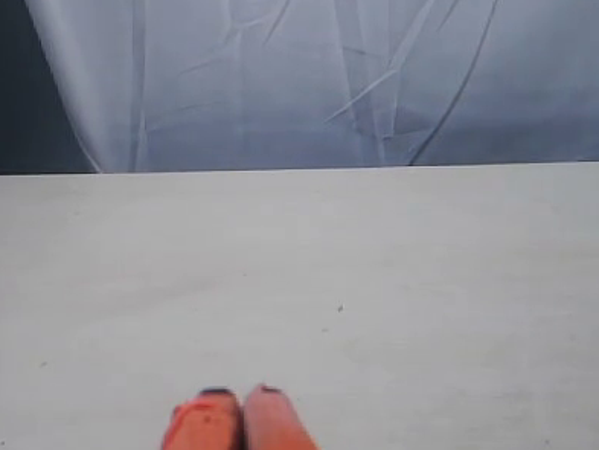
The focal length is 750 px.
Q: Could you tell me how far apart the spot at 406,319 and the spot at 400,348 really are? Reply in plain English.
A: Just about 32 mm.
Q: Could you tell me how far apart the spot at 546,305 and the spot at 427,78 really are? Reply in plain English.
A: Just about 341 mm.
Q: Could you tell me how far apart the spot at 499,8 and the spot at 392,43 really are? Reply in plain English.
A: Just about 105 mm.
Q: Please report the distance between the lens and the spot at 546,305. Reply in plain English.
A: The depth is 511 mm.
